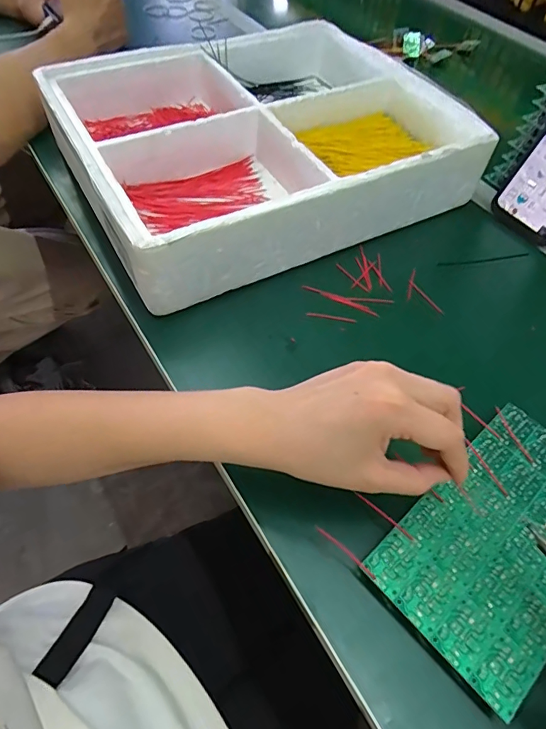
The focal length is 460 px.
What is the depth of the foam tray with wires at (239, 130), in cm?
49.6
